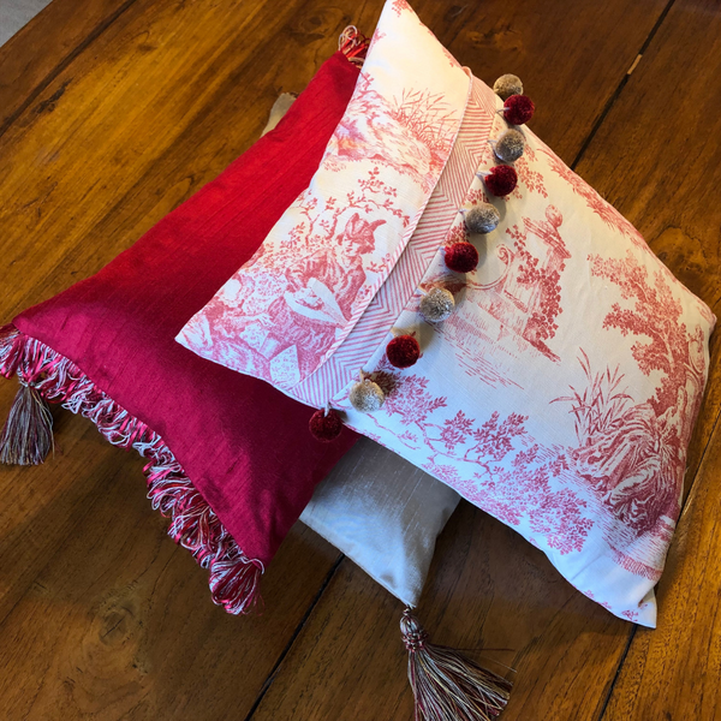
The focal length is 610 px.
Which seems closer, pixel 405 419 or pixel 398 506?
pixel 405 419

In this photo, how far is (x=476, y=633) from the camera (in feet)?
2.58

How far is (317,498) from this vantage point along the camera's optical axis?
77cm

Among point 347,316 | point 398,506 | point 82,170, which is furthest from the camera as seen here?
point 82,170

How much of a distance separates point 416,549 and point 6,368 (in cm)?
55

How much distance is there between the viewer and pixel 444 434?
1.98 feet

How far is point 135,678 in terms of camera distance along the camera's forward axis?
2.48 ft

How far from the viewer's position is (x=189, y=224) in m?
0.68

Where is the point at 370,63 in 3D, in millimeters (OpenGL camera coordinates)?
(11, 307, -625)

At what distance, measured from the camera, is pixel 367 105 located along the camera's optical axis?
0.60 metres

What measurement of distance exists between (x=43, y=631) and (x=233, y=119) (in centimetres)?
80

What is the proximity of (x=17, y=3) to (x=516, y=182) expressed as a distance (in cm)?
112

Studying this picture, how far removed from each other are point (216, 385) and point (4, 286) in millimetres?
479

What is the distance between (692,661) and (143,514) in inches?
29.0

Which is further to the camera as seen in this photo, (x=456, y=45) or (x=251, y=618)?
(x=456, y=45)

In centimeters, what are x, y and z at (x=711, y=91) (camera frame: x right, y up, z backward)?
(59, 45, -101)

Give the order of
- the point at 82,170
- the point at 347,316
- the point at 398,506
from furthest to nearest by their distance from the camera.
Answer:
the point at 82,170 > the point at 398,506 > the point at 347,316

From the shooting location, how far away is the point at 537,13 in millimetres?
1067

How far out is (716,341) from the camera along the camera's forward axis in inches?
35.4

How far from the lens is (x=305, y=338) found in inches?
21.8

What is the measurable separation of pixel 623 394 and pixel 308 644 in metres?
0.50

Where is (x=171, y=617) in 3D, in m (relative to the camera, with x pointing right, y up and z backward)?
(-0.24, -0.33, -0.78)

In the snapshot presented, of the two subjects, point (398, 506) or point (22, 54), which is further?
point (22, 54)
